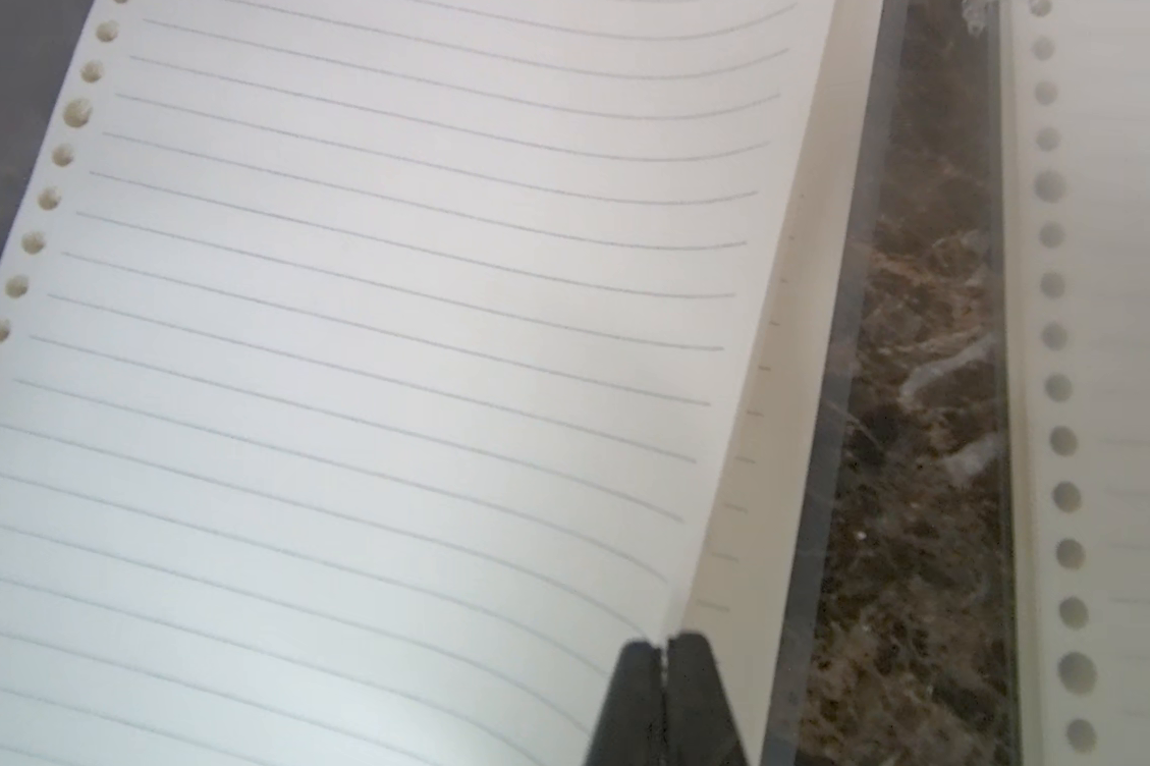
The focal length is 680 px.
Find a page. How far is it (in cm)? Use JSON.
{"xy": [304, 510], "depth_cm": 13.2}
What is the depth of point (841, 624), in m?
0.133
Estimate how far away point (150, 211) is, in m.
0.152
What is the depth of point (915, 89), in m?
0.151
